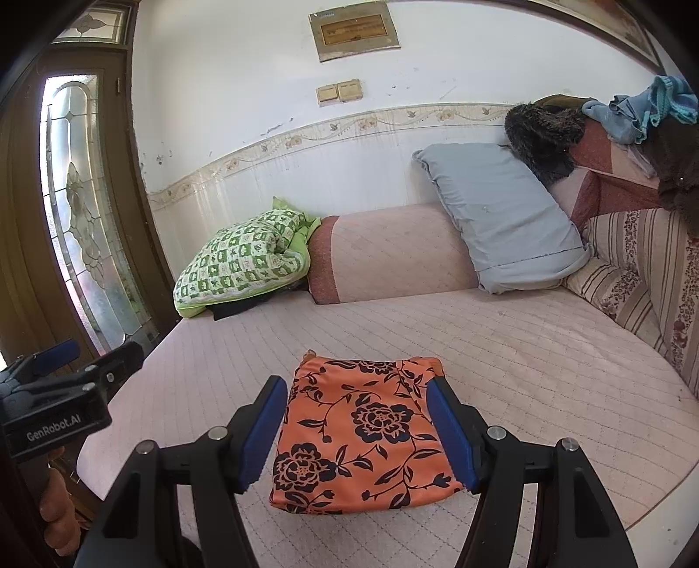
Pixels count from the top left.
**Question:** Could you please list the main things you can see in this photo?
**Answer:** I can see a quilted bed or sofa, several cushions and pillows, a pile of clothes, a door with decorative glass, light switches, and a black and blue gripper.

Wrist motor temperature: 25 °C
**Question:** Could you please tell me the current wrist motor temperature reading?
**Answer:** The wrist motor temperature is 25 °C.

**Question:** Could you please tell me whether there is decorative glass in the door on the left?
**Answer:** Yes, there is.

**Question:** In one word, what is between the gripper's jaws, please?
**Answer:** Cushion

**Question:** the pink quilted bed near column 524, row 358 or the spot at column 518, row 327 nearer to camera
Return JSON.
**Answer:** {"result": "pink quilted bed near column 524, row 358"}

